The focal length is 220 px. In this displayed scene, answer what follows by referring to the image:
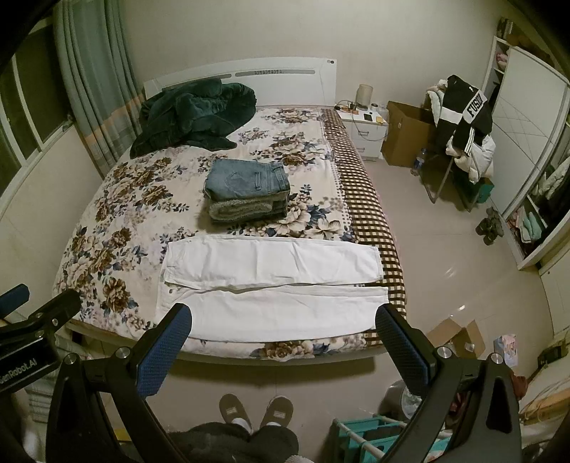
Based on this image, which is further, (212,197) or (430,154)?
(430,154)

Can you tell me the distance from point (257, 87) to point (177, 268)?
6.343ft

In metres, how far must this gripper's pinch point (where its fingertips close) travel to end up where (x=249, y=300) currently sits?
0.729

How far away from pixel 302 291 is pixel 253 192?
1.447ft

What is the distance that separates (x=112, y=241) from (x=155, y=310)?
21.63 inches

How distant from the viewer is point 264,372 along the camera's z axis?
110.6 centimetres

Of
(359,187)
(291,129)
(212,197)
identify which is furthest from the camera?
(291,129)

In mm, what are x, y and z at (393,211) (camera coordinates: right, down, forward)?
(1011, -254, 1823)

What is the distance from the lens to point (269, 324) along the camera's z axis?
765mm

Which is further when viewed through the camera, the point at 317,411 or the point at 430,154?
the point at 430,154

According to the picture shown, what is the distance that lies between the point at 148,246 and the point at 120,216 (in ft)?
1.281

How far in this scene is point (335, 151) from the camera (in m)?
1.386

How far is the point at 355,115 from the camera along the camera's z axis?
6.178ft

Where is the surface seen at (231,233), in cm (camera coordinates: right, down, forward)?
(-24.1, -2.4, 99.3)

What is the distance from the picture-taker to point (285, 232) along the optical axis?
98.8 centimetres

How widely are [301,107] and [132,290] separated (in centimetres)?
212.4

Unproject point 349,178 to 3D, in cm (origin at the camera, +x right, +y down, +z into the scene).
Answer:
(38.5, -35.0, 121.0)

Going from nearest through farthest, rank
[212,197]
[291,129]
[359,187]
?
[212,197]
[359,187]
[291,129]

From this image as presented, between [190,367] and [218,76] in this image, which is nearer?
[190,367]

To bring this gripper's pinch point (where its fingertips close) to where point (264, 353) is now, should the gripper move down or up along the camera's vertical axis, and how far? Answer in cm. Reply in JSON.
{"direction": "down", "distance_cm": 39.3}

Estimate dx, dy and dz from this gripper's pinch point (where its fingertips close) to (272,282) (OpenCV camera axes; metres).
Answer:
(-0.046, 0.138, 0.715)

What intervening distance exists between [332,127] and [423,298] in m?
1.549

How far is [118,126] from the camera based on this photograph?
4.900 feet

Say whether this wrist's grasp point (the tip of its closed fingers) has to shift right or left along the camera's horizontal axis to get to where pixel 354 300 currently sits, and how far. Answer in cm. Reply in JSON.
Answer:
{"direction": "right", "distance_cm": 27.5}

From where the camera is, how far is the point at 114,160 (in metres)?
1.508

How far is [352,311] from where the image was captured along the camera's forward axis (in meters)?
0.773

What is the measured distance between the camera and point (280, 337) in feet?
2.420
